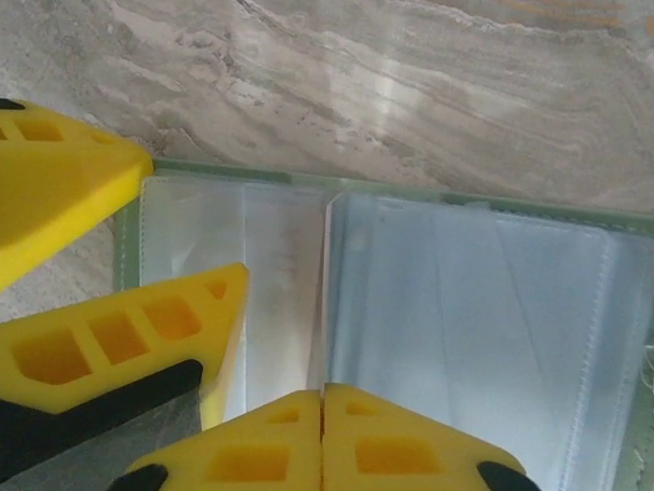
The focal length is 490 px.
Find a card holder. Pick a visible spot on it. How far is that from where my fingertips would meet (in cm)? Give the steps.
Where the fingertips would meet: pixel (322, 411), depth ~ 9.3 cm
Card holder: pixel (496, 323), depth ~ 12.5 cm
Forward = object depth - fingertip depth = 12.5 - 9.3 = 3.2 cm
Right of the fingertips ~ 4.5 cm
Down from the fingertips ~ -1.1 cm
Straight-line distance = sqrt(forward**2 + right**2 + down**2) = sqrt(3.2**2 + 4.5**2 + (-1.1)**2) = 5.6 cm
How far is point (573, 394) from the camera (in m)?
0.121
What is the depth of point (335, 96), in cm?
13.7
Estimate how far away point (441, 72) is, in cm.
12.7
